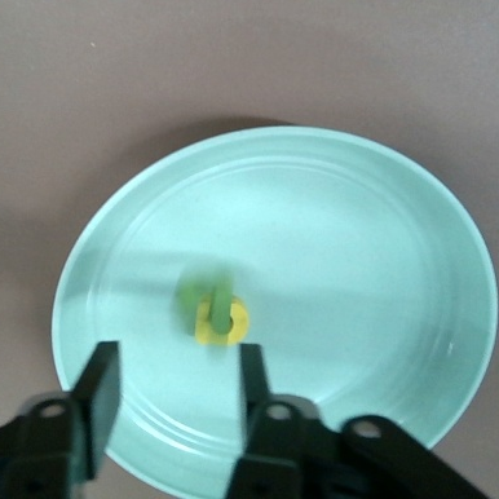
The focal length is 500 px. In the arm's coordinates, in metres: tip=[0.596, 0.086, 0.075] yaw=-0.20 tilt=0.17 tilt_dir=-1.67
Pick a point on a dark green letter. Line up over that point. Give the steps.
Dark green letter: pixel (195, 300)
Going straight down, the gripper lands at: (186, 274)
Offset right in the image ≈ 0.004 m
Offset up in the image ≈ -0.015 m
Image right, in the arm's axes = (cos(yaw), sin(yaw)) = (cos(-0.20), sin(-0.20)) = (0.980, -0.199)
Image up, in the arm's axes = (-sin(yaw), cos(yaw)) = (0.199, 0.980)
Move = offset right × image right + offset up × image up = 0.004 × (0.980, -0.199) + (-0.015) × (0.199, 0.980) = (0.001, -0.015) m
New position = tip + move = (0.596, 0.086) + (0.001, -0.015) = (0.597, 0.071) m
Length of the move = √(0.001² + (-0.015)²) = 0.015 m
Lined up before moving (within 0.02 m)? 0.015 < 0.02, so yes
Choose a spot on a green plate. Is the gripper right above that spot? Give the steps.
Green plate: pixel (379, 254)
Going straight down, the gripper lands at: (186, 274)
Offset right in the image ≈ 0.090 m
Offset up in the image ≈ 0.009 m
Image right, in the arm's axes = (cos(yaw), sin(yaw)) = (cos(-0.20), sin(-0.20)) = (0.980, -0.199)
Image up, in the arm's axes = (-sin(yaw), cos(yaw)) = (0.199, 0.980)
Move = offset right × image right + offset up × image up = 0.090 × (0.980, -0.199) + 0.009 × (0.199, 0.980) = (0.090, -0.009) m
New position = tip + move = (0.596, 0.086) + (0.090, -0.009) = (0.686, 0.077) m
Length of the move = √(0.090² + (-0.009)²) = 0.090 m
Lined up (within 0.02 m)? 0.090 ≥ 0.02, so no
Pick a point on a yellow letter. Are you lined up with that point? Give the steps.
Yellow letter: pixel (239, 319)
Going straight down, the gripper lands at: (186, 274)
Offset right in the image ≈ 0.025 m
Offset up in the image ≈ -0.021 m
Image right, in the arm's axes = (cos(yaw), sin(yaw)) = (cos(-0.20), sin(-0.20)) = (0.980, -0.199)
Image up, in the arm's axes = (-sin(yaw), cos(yaw)) = (0.199, 0.980)
Move = offset right × image right + offset up × image up = 0.025 × (0.980, -0.199) + (-0.021) × (0.199, 0.980) = (0.020, -0.026) m
New position = tip + move = (0.596, 0.086) + (0.020, -0.026) = (0.616, 0.060) m
Length of the move = √(0.020² + (-0.026)²) = 0.033 m
Lined up (within 0.02 m)? 0.033 ≥ 0.02, so no
